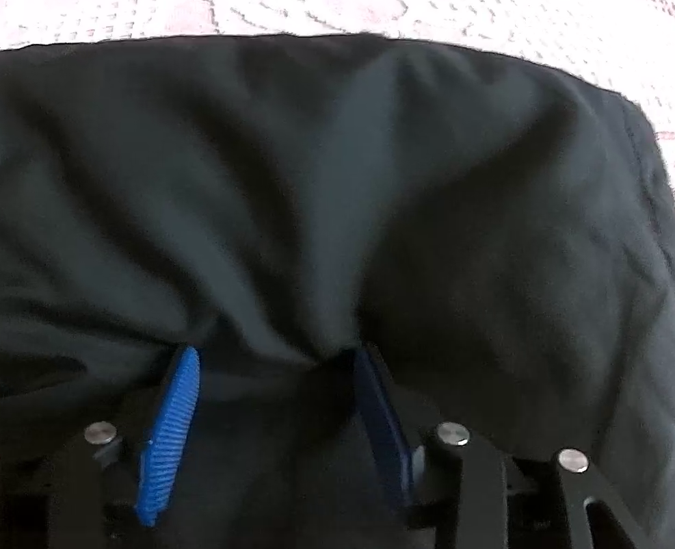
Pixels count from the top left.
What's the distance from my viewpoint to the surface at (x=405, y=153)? ~134 millimeters
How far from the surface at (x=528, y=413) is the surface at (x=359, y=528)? ~61 millimeters
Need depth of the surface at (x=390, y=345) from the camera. ~127 millimeters
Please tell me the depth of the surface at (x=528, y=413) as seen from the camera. ~118 millimeters
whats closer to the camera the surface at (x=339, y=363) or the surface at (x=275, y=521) The surface at (x=275, y=521)
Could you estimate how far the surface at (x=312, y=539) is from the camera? ~99 millimeters
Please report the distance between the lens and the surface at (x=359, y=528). ~102 millimeters
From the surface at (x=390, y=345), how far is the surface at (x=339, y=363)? ~17 millimeters
